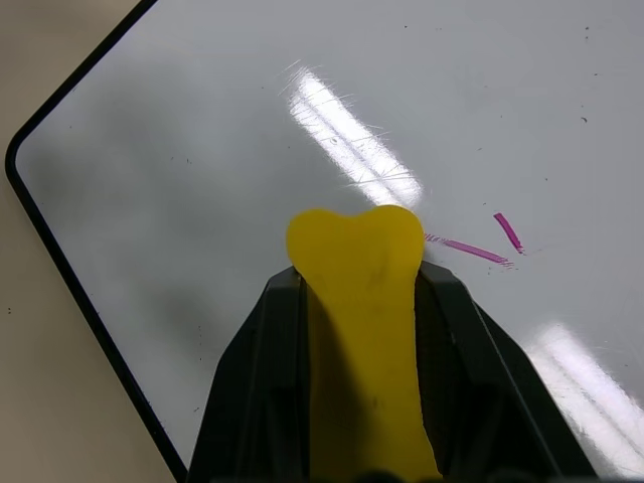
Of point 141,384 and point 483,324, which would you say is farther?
point 141,384

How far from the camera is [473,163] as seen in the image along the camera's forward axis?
0.114 m

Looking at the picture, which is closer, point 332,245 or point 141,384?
point 332,245

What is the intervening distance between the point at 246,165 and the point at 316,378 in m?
0.074

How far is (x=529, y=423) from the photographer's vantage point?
58mm

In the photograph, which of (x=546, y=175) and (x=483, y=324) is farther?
(x=546, y=175)

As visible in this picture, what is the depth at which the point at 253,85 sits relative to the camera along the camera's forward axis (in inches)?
5.22

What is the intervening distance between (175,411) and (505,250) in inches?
4.24

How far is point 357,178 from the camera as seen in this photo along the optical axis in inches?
4.81

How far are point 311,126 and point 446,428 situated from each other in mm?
94

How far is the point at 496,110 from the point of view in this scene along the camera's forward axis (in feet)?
0.375

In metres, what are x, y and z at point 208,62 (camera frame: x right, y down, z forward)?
(-0.037, -0.062, 0.136)

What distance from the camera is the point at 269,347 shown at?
68 millimetres

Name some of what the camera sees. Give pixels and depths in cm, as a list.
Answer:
- yellow eraser (360, 331): 8.7 cm

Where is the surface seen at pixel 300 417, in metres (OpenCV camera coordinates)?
(-0.003, 0.029, 0.066)

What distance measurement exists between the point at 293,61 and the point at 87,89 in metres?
0.077

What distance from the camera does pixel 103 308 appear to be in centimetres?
13.1

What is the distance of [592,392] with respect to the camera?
99 millimetres
